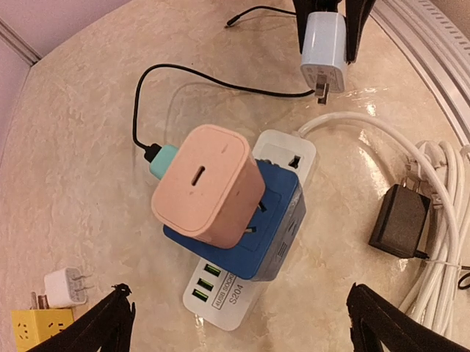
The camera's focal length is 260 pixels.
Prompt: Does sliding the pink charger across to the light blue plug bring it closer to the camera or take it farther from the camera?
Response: farther

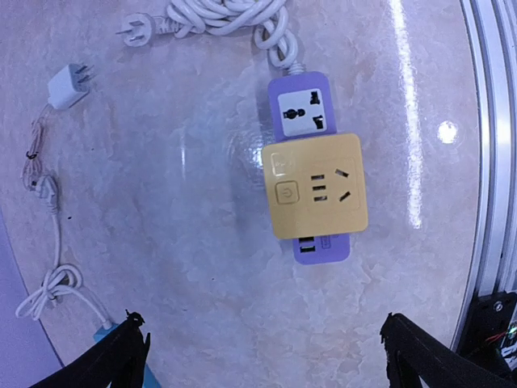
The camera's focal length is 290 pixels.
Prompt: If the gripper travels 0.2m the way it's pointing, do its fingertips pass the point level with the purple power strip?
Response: Yes.

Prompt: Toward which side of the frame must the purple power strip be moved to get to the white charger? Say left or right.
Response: left

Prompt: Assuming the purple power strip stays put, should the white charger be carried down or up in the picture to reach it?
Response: down

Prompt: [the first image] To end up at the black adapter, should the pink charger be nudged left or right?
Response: right

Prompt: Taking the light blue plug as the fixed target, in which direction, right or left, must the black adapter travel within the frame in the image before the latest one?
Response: left

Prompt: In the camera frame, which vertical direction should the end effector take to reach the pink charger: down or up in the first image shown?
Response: up

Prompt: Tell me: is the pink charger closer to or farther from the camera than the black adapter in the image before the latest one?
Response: closer

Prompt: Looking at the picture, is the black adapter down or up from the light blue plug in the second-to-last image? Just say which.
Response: down

